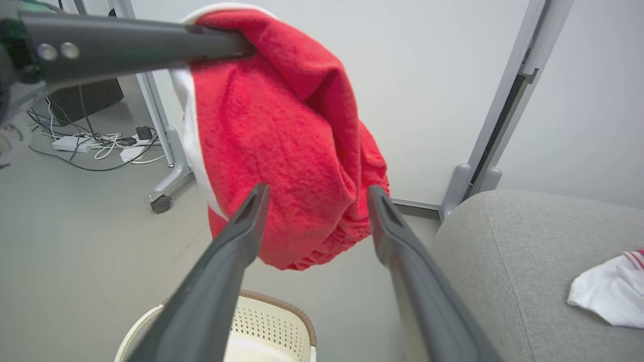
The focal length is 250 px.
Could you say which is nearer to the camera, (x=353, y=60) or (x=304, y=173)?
(x=304, y=173)

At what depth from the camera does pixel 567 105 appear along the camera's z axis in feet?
1.741

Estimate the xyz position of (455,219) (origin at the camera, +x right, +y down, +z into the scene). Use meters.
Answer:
(0.248, 0.073, 0.441)

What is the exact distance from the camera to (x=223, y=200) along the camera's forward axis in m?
0.110

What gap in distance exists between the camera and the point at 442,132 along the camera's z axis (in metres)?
0.643

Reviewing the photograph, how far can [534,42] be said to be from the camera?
490 mm

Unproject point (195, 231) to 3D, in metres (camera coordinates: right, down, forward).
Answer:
(-0.394, 0.165, 0.777)

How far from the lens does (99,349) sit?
496mm

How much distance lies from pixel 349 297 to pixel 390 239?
0.602 metres

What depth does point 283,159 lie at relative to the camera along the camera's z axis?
0.108 m

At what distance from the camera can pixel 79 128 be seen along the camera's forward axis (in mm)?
1356

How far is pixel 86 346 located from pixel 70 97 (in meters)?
1.582

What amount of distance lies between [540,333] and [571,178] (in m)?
0.624

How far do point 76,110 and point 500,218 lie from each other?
83.77 inches

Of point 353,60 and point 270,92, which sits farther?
point 353,60

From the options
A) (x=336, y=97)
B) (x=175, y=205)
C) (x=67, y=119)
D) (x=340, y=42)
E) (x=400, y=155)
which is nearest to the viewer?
(x=336, y=97)

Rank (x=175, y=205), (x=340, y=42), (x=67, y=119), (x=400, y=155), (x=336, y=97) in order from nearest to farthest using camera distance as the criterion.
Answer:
(x=336, y=97) < (x=340, y=42) < (x=400, y=155) < (x=175, y=205) < (x=67, y=119)

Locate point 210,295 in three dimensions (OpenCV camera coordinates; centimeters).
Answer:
(-2.7, 2.9, 6.0)

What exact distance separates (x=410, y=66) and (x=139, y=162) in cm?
118.0

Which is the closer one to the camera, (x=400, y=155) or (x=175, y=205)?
(x=400, y=155)

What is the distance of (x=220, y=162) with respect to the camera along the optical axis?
0.106m

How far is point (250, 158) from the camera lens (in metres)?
0.109

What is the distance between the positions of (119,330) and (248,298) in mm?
351
